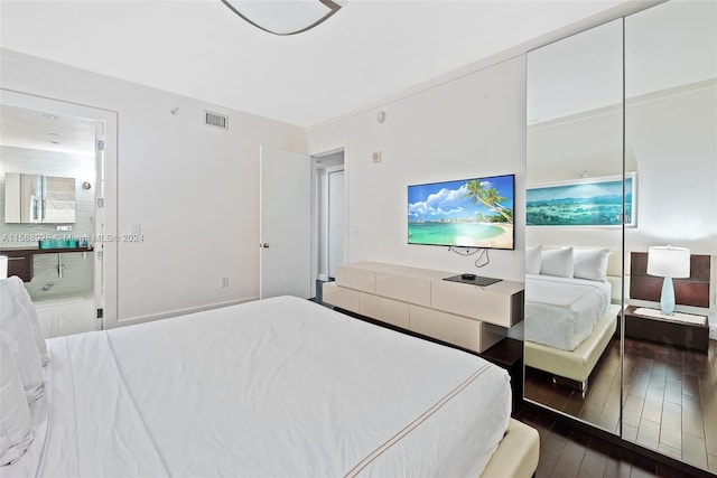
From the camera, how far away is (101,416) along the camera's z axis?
3.09ft

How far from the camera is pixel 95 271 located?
311cm

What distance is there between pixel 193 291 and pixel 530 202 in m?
3.51

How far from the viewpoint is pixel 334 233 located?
17.7 feet

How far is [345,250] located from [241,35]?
254 centimetres

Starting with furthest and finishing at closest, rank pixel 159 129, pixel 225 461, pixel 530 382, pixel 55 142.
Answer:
pixel 55 142 → pixel 159 129 → pixel 530 382 → pixel 225 461

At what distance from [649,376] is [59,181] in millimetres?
7404

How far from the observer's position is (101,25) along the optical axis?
2.24 metres

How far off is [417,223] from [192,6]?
8.15 feet

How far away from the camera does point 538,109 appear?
218 cm

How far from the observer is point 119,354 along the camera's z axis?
139 cm

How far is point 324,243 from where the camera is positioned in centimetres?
551

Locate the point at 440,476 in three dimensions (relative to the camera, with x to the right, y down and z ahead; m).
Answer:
(0.23, 0.65, 0.86)

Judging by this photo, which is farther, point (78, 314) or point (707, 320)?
point (78, 314)

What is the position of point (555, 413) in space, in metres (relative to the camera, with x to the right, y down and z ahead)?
(1.27, 1.13, 2.02)

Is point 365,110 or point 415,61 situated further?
point 365,110

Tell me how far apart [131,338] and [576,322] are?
257 cm

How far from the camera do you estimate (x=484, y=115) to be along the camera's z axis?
276cm

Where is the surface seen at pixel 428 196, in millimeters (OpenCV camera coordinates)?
(703, -427, 3141)

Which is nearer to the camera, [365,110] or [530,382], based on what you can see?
[530,382]

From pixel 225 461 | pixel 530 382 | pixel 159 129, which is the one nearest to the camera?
pixel 225 461

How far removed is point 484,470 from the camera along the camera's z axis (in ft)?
3.51

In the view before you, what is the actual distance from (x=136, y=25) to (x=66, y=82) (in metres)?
1.22
